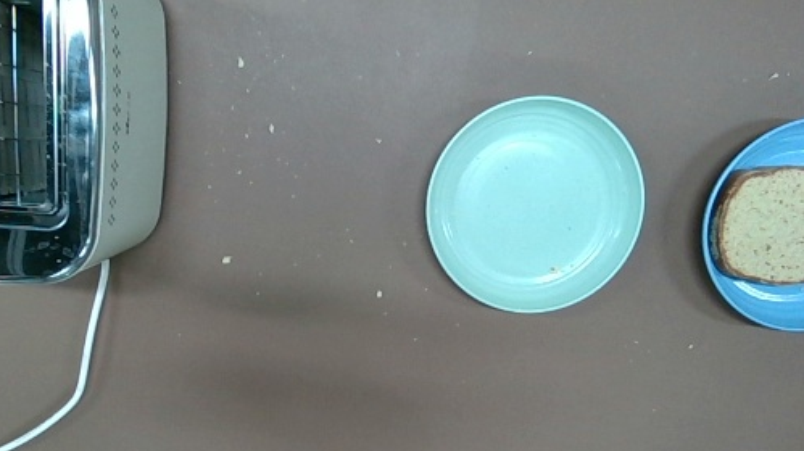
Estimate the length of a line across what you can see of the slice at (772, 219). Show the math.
True size ≈ 10.5 cm
Edges: (772, 168), (772, 282)
Size in the image = 282 - 168 = 114 px
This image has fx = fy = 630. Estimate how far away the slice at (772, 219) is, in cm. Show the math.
Distance = focal length × true size / size in the image = 630 × 10.5 / 114 = 58.0 cm
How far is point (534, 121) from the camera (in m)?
0.564
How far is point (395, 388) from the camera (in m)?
0.627
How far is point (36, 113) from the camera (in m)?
0.470
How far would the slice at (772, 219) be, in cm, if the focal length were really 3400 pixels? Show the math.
Distance = focal length × true size / size in the image = 3400 × 10.5 / 114 = 313.2 cm
